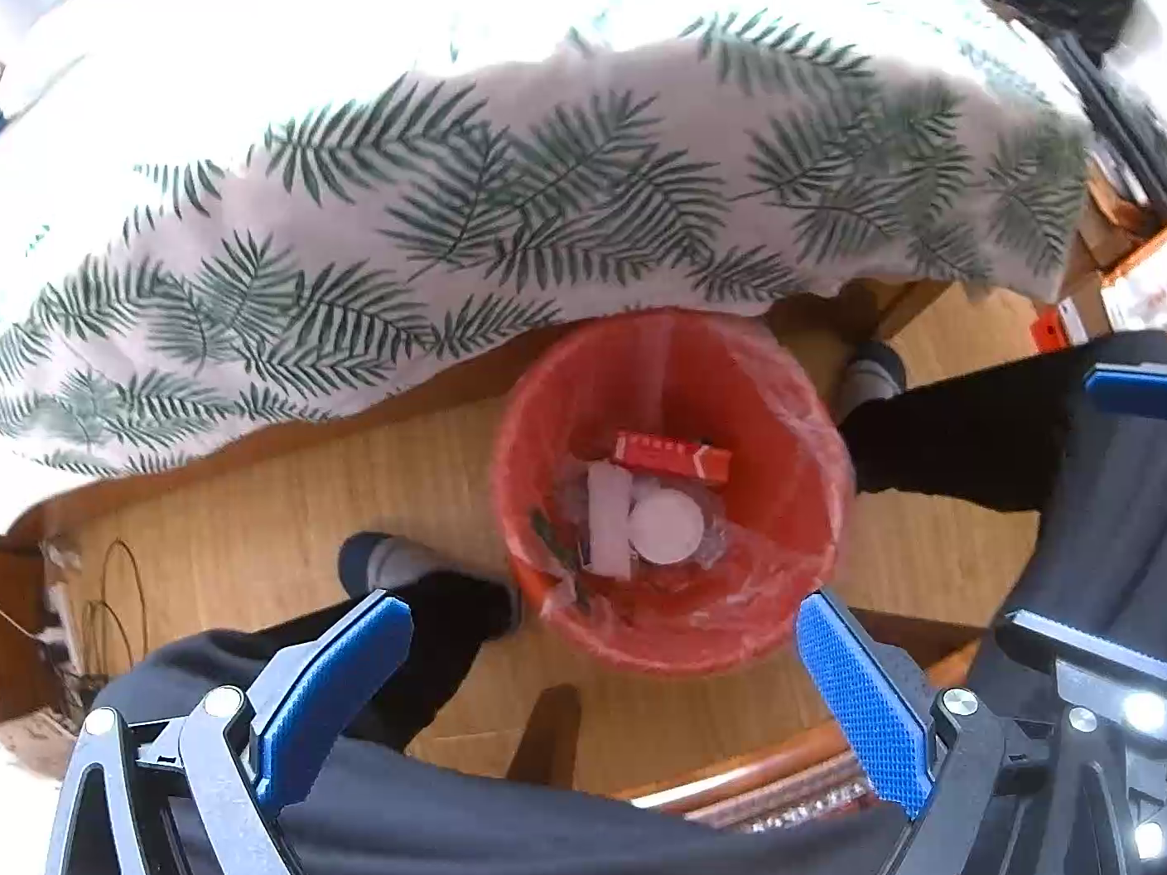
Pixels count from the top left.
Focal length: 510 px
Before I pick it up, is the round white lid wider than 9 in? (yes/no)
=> No
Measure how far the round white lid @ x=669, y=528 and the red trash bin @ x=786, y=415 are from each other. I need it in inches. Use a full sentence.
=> The straight-line distance between the round white lid and the red trash bin is 9.0 in.
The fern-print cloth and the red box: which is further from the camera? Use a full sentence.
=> From the camera's viewpoint, the farther of the fern-print cloth and the red box is the red box.
